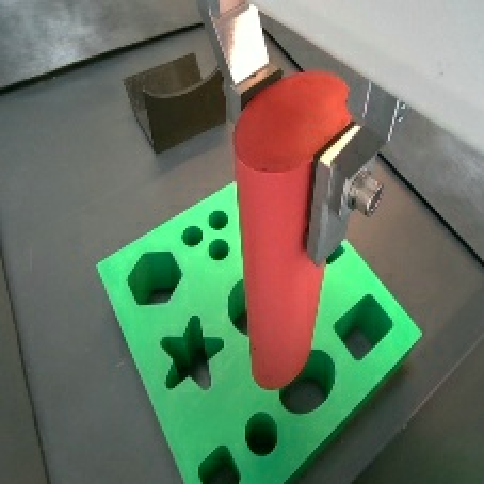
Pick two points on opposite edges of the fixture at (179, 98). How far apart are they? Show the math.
Physical span ~ 11.1 cm
Opposite edges: (166, 64), (193, 134)
Span in pixels = sqrt((193 - 166)**2 + (134 - 64)**2) = 75 px
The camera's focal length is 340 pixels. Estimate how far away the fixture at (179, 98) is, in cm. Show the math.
Depth = focal length * physical span / span in pixels = 340 * 11.1 / 75 = 50.3 cm
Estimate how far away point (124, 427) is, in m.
0.312
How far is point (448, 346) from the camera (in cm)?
36.6
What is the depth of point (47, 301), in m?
0.367
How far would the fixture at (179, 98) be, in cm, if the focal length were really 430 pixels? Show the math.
Depth = focal length * physical span / span in pixels = 430 * 11.1 / 75 = 63.6 cm
